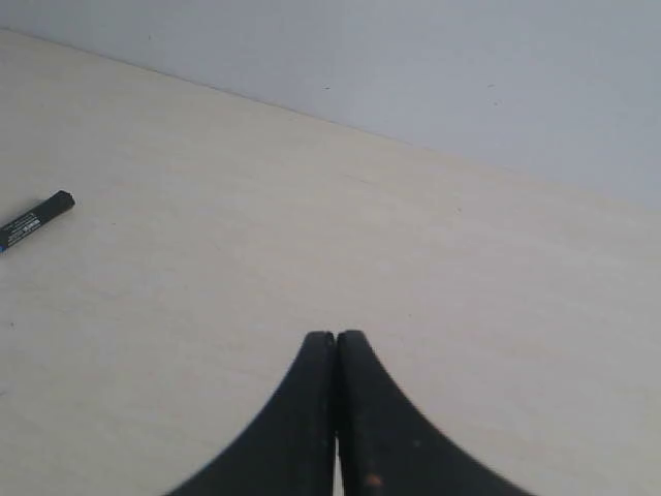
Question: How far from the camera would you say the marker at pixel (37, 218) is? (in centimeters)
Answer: about 37.5 cm

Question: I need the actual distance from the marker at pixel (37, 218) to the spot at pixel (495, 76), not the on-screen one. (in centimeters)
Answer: about 46.0 cm

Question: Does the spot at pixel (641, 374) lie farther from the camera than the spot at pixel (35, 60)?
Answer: no

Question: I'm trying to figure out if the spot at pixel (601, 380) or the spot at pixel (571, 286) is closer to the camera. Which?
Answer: the spot at pixel (601, 380)

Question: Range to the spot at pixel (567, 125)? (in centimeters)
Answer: about 56.6 cm

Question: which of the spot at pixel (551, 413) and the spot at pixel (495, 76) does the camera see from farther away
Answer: the spot at pixel (495, 76)

